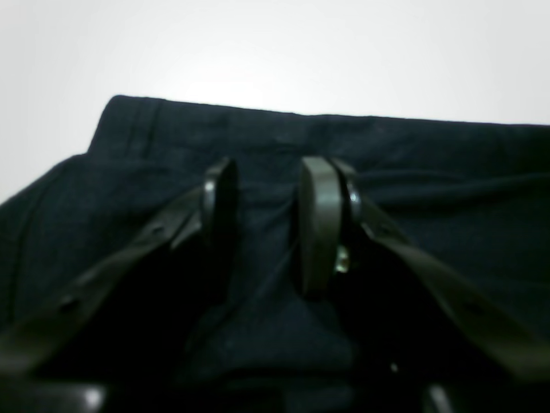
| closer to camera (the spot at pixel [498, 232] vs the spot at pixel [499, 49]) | The spot at pixel [498, 232]. |
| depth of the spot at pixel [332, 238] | 3.5 inches. |
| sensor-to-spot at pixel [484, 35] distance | 6.5 inches. |
